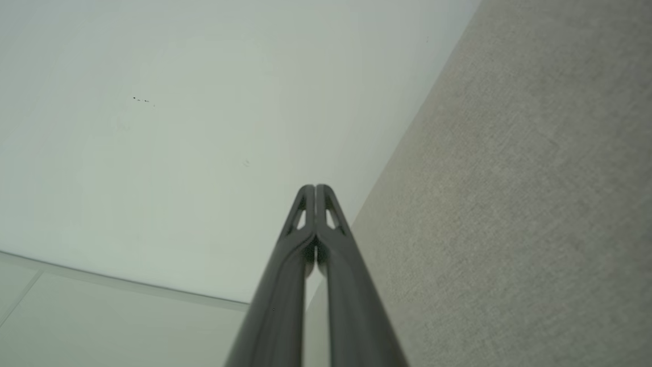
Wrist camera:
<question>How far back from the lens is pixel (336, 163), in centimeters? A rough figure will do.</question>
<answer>Somewhere near 67 centimeters.</answer>
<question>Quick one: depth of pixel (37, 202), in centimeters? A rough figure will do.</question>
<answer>That's 75 centimeters.</answer>
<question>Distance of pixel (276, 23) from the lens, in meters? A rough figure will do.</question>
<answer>The camera is 0.49 meters from pixel (276, 23).</answer>
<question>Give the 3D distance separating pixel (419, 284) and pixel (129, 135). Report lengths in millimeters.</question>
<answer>It's about 702 millimeters.</answer>
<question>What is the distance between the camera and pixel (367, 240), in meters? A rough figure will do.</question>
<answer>I'd estimate 0.42 meters.</answer>
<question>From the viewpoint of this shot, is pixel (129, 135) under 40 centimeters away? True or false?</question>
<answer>False.</answer>
